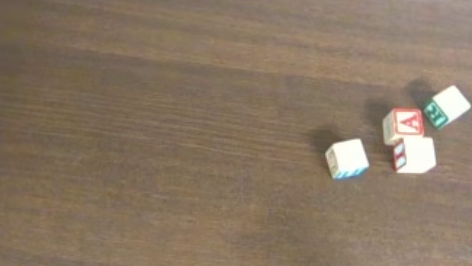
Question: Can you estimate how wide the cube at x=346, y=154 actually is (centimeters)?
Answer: About 3.8 cm

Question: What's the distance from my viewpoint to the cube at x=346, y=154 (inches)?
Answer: About 19.0 in

